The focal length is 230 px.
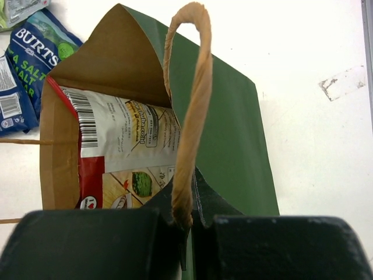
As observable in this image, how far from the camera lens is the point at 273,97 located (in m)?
0.445

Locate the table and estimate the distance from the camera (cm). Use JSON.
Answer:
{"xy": [303, 35], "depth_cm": 46.6}

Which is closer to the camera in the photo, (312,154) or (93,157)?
(93,157)

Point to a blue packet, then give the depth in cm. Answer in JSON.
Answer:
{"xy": [40, 52], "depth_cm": 38.2}

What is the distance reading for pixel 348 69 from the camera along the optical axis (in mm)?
467

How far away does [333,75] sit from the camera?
0.462 metres

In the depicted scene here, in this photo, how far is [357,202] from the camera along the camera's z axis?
0.437 metres

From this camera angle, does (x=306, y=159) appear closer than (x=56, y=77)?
No

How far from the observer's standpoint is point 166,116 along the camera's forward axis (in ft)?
0.885

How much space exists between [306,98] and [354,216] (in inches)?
9.63

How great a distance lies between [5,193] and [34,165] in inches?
2.47

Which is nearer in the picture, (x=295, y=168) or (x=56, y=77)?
(x=56, y=77)

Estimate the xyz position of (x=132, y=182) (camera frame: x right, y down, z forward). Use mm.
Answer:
(-58, 40, 231)

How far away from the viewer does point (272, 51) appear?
1.494 ft

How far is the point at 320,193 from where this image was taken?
43.2 centimetres

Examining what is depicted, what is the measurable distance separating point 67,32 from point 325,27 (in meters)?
0.507

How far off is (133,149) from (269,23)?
15.87 inches

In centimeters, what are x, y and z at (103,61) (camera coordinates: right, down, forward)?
(-7.7, -7.2, 20.0)

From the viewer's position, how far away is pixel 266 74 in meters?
0.449
